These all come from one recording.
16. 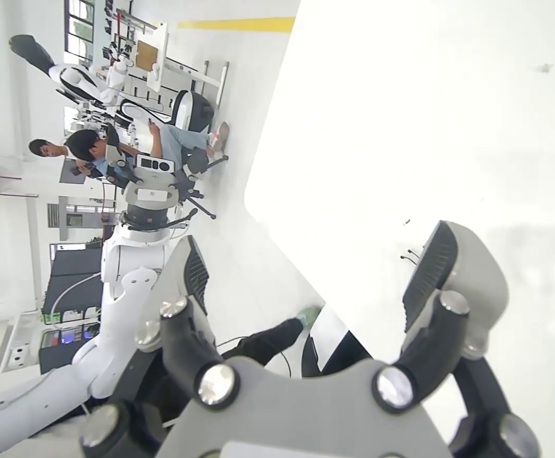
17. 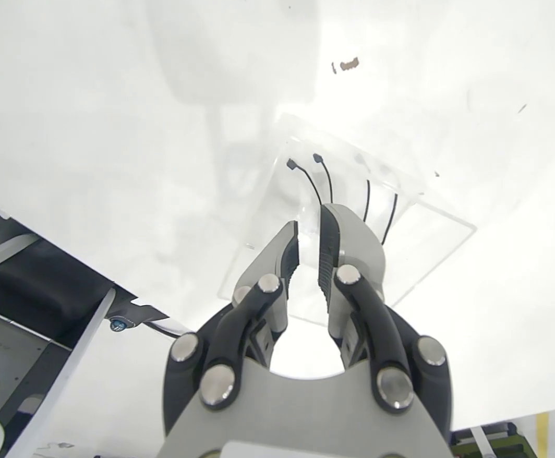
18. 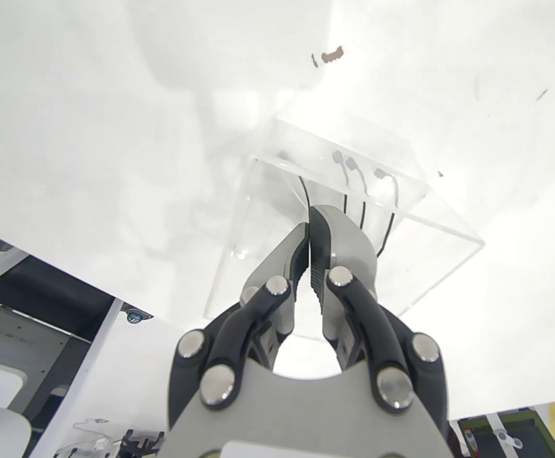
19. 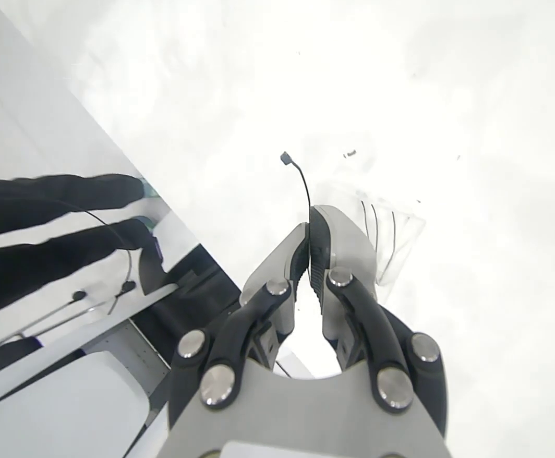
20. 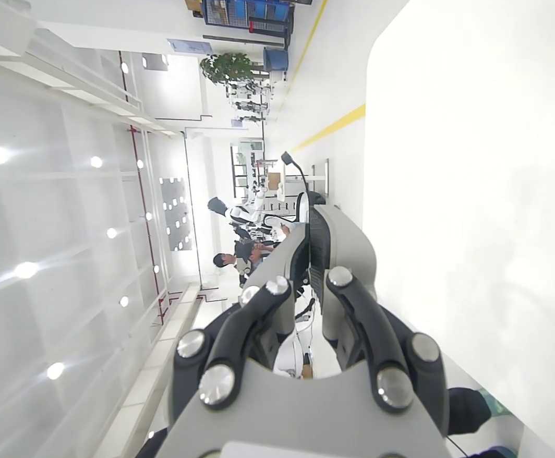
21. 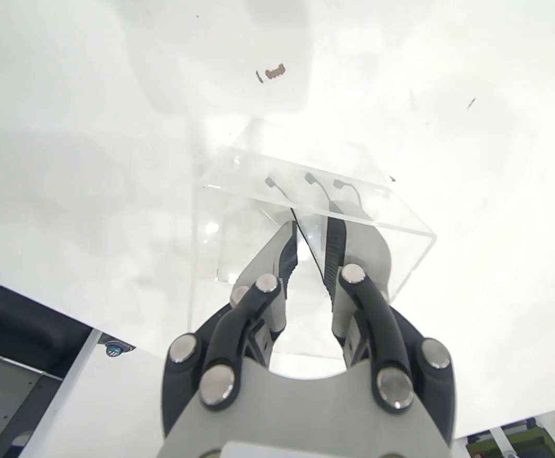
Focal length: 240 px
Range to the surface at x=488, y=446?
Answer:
1.75 metres, roughly.
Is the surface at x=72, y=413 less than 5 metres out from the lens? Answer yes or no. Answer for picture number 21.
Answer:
yes
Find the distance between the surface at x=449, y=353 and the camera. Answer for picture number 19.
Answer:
Roughly 0.23 metres.
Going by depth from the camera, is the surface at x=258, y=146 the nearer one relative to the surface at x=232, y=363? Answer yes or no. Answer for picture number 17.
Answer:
no
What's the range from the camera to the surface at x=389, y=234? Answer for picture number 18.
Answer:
Around 0.13 metres.
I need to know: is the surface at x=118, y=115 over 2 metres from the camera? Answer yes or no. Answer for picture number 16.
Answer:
yes
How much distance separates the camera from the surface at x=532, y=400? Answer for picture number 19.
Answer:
That's 0.21 metres.
